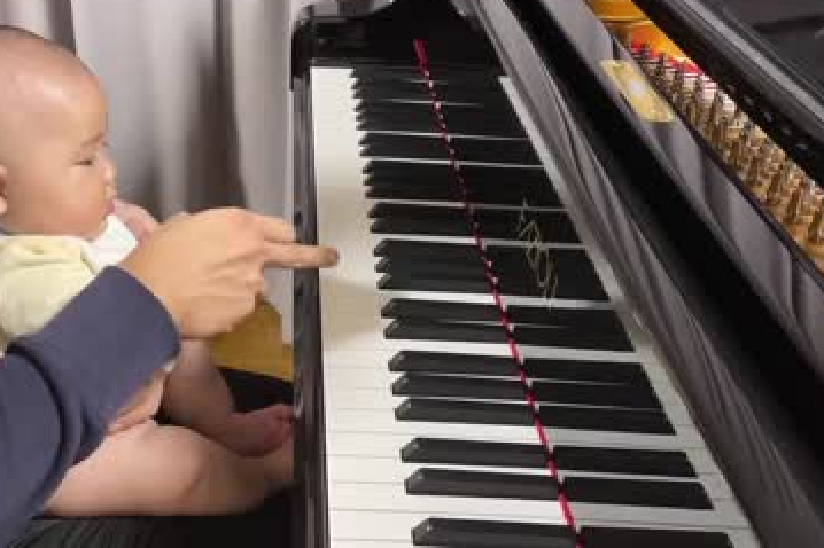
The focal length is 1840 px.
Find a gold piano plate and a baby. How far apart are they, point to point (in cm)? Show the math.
Gold piano plate: pixel (636, 90), depth ~ 145.9 cm
Baby: pixel (56, 253), depth ~ 157.7 cm
Difference across the image ~ 49.3 cm
Depth difference = 157.7 - 145.9 = 11.8 cm
Total distance = sqrt(difference across the image**2 + depth difference**2) = sqrt(49.3**2 + 11.8**2) = 50.7 cm
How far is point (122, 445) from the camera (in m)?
1.618
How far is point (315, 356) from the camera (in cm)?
147.2
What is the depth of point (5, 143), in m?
1.558
